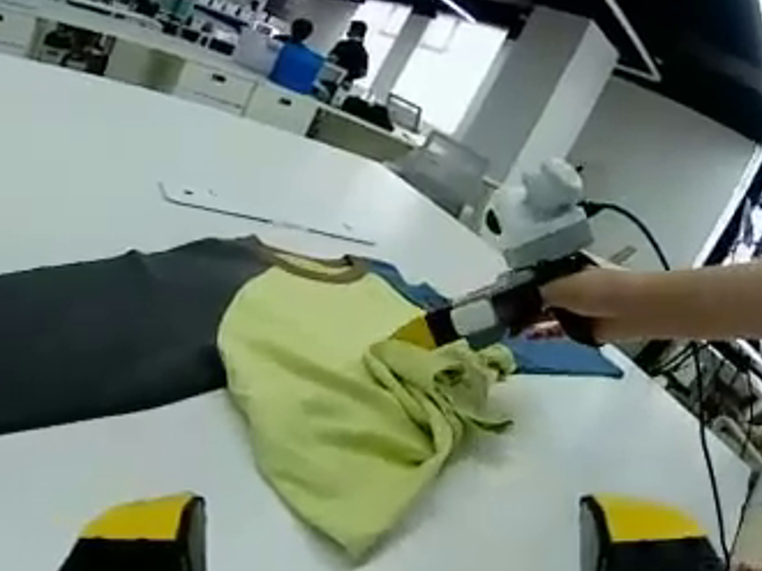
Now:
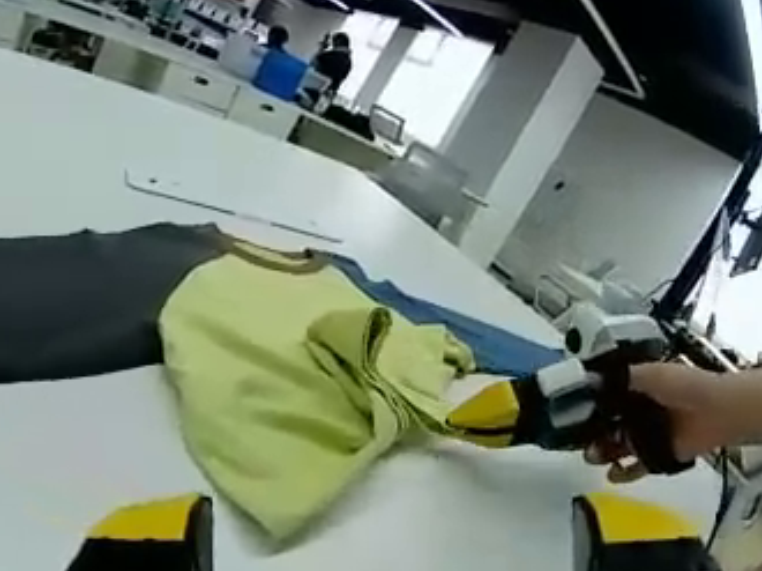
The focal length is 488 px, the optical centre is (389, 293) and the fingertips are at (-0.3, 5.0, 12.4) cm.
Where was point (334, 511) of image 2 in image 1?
[404, 526]
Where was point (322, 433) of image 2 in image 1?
[386, 449]
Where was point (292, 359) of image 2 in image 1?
[349, 375]
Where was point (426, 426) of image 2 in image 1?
[475, 432]
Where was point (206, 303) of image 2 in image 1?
[262, 324]
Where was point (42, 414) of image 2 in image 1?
[108, 452]
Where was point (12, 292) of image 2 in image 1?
[66, 324]
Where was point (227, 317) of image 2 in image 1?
[284, 337]
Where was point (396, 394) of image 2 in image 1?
[447, 402]
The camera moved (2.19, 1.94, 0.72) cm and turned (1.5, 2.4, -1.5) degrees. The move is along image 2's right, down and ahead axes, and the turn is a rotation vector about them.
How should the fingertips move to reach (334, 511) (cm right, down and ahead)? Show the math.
Match in image 1: (404, 526)
Lens distortion: too large to triangulate
Estimated depth ≈ 22.7 cm
Right of the camera ≈ -2.7 cm
Down from the camera ≈ 10.9 cm
Offset = (right, down, depth) - fingertips = (-2.7, 10.9, 22.7) - (-0.3, 5.0, 12.4) = (-2.4, 5.9, 10.3) cm
Would closing now pinch that exact spot? no
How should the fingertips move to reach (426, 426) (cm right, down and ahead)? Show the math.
Match in image 1: (475, 432)
Lens distortion: too large to triangulate
Estimated depth ≈ 33.0 cm
Right of the camera ≈ 2.6 cm
Down from the camera ≈ 9.2 cm
Offset = (right, down, depth) - fingertips = (2.6, 9.2, 33.0) - (-0.3, 5.0, 12.4) = (2.9, 4.2, 20.6) cm
Would closing now pinch that exact spot? no
